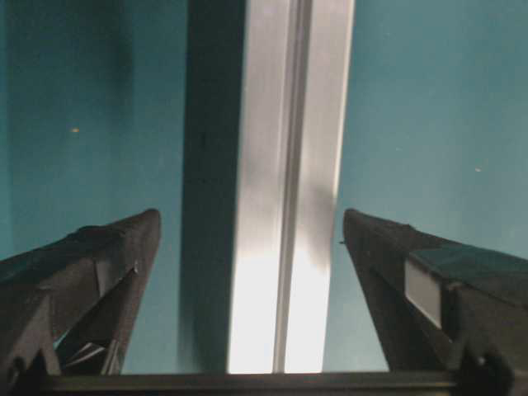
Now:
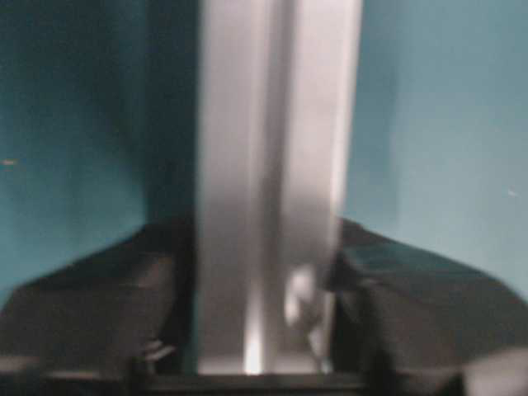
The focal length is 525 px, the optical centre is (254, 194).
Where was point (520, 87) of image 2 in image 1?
[481, 84]
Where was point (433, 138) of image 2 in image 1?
[413, 121]
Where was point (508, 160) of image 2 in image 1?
[471, 141]
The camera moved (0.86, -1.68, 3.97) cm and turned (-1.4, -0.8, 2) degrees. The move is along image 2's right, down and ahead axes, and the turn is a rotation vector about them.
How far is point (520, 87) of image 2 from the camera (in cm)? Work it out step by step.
Same point in image 1: (481, 84)
Lens distortion: small
With the camera's turn undone = (481, 84) rotated by (1.4, 0.8, -2) degrees = (487, 62)
Shift in x = 487 - 520 = -33 px
Pixels from centre = 487 - 254 = 233 px
Depth = (focal length * move right - pixels from centre * move ahead) / shift = (525 * 0.86 - 233 * 3.97) / (-33) = (451.5 - 925.01) / (-33) = -473.51 / (-33) = 14.3 cm
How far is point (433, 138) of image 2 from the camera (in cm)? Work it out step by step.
Same point in image 1: (413, 121)
Lens distortion: small
With the camera's turn undone = (413, 121) rotated by (1.4, 0.8, -2) degrees = (419, 102)
Shift in y = 102 - 138 = -36 px
Pixels from centre = 102 - 194 = -92 px
Depth = (focal length * move down - pixels from centre * move ahead) / shift = (525 * (-1.68) - (-92) * 3.97) / (-36) = (-882 - (-365.24)) / (-36) = -516.76 / (-36) = 14.4 cm
